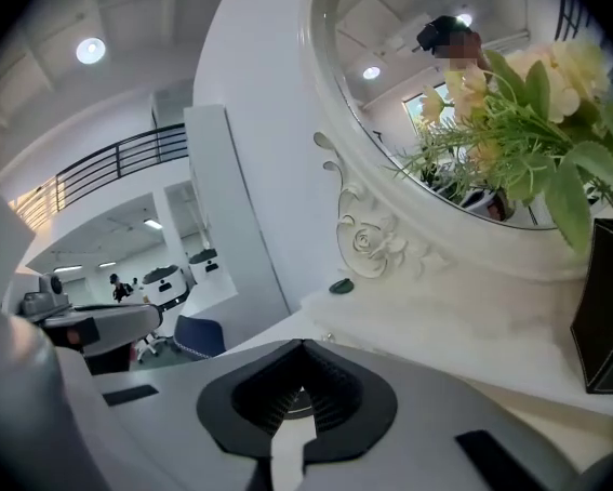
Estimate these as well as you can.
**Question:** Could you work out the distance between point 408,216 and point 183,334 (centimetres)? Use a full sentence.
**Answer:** The estimated distance from point 183,334 to point 408,216 is 72.5 centimetres.

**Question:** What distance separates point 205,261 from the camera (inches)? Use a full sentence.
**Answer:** Point 205,261 sits 74.0 inches from the camera.

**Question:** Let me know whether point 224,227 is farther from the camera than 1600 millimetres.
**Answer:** No

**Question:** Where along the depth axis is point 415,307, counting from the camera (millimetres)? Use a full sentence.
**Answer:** The camera is separated from point 415,307 by 209 millimetres.

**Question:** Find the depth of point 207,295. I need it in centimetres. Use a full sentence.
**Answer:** The distance between the lens and point 207,295 is 99.5 centimetres.

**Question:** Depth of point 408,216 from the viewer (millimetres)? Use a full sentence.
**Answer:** Point 408,216 has a depth from the camera of 209 millimetres.

